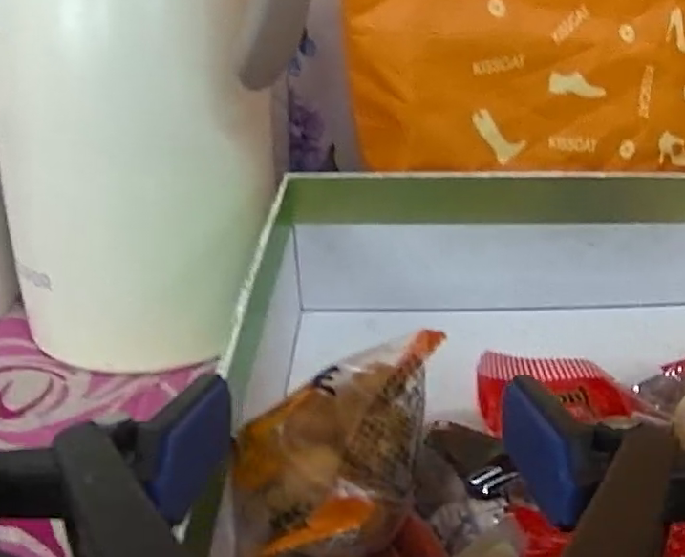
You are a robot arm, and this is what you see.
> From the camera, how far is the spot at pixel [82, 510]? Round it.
0.08 metres.
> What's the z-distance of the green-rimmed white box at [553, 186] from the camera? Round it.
0.29 metres.
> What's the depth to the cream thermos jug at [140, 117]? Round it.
0.26 metres.
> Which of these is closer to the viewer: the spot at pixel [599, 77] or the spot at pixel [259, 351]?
The spot at pixel [259, 351].
